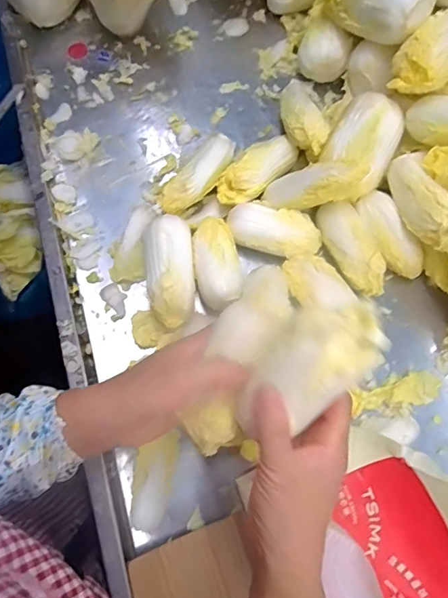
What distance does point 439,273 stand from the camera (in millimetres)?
524

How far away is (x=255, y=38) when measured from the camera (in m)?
0.67

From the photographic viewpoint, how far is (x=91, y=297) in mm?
525

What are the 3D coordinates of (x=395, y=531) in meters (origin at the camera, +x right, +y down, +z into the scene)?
(0.167, 0.228, 0.448)

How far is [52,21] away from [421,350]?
0.68 meters

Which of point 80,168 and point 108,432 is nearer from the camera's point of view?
point 108,432

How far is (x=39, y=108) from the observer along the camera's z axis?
0.60 metres

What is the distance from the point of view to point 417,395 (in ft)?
1.64

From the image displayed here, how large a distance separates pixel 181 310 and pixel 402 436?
0.27 m

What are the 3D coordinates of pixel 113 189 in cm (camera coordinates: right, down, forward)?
(-14.3, -14.1, 57.7)

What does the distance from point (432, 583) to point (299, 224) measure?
1.263 feet

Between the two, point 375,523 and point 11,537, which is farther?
point 375,523

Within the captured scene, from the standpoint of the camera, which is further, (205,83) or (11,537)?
(205,83)

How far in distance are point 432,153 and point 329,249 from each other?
153 millimetres

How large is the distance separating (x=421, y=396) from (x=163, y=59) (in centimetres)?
56.6

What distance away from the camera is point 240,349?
326mm

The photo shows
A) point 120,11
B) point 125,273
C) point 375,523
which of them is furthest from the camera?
point 120,11

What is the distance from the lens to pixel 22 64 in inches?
24.61

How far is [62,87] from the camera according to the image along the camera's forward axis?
62.6cm

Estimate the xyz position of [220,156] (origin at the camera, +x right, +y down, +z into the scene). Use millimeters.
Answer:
(-5, -169, 544)

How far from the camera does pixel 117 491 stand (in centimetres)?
45.7

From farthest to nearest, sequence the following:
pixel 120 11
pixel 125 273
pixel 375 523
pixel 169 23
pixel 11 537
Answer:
pixel 169 23, pixel 120 11, pixel 125 273, pixel 375 523, pixel 11 537

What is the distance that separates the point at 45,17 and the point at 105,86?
0.452 ft
